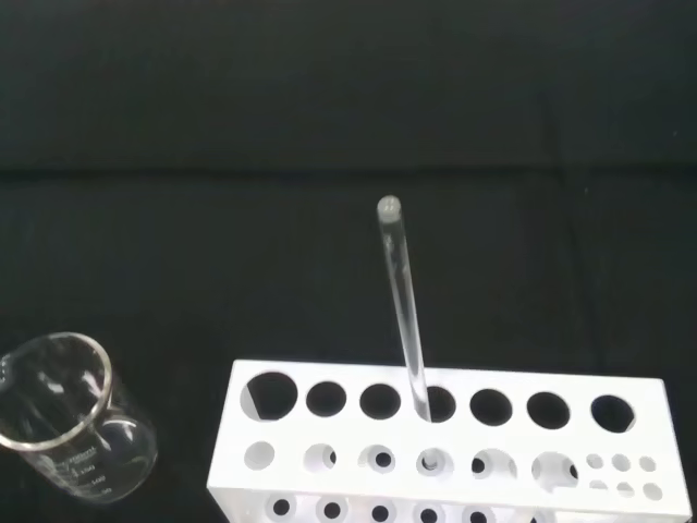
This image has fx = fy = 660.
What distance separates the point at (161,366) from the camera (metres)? 0.47 metres
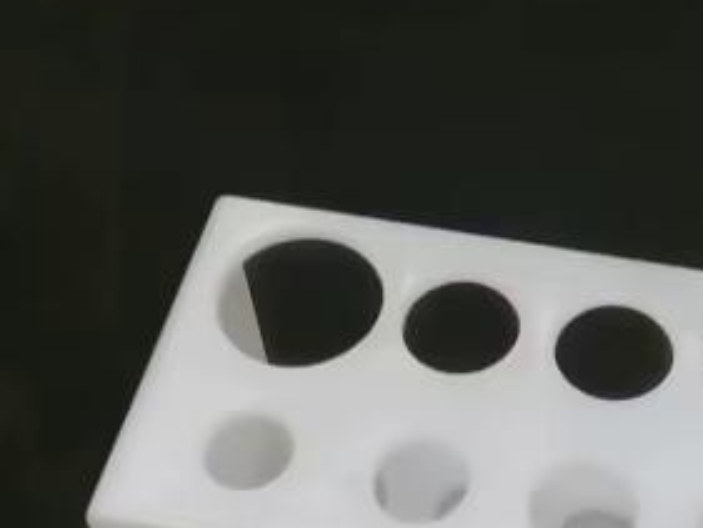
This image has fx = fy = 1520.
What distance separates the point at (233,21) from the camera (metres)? 0.45 metres
